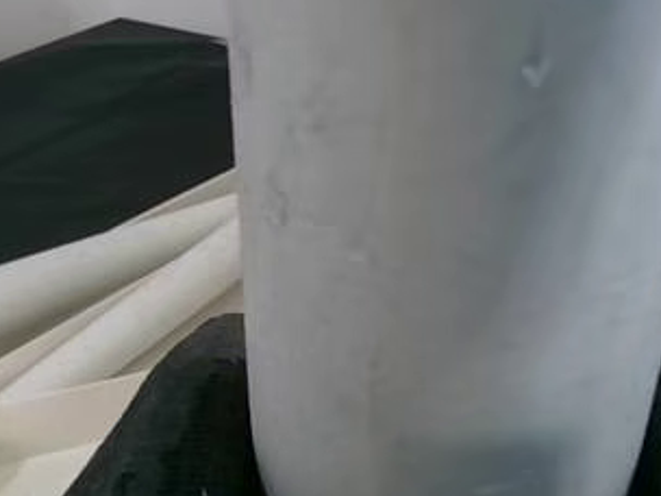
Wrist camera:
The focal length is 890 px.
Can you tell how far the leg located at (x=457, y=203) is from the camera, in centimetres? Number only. 5.5
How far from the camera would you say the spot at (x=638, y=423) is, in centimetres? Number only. 6.3
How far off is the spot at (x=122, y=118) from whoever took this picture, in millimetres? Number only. 771
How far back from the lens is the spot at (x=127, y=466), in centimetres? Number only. 6.6
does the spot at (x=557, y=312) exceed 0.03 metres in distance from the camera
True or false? True
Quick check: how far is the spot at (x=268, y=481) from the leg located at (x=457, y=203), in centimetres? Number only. 2.7
